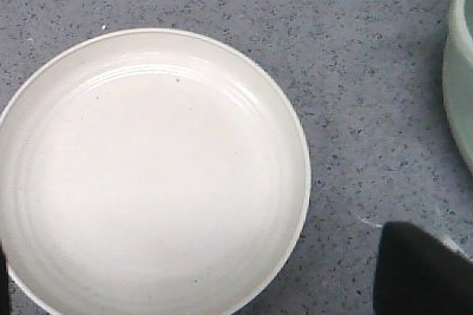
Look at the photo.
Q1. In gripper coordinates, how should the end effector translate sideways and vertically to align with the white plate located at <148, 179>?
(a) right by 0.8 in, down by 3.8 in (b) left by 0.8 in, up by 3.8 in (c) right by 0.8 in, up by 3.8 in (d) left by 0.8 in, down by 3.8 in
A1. d

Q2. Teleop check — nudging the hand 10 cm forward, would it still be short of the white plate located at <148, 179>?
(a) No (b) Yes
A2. b

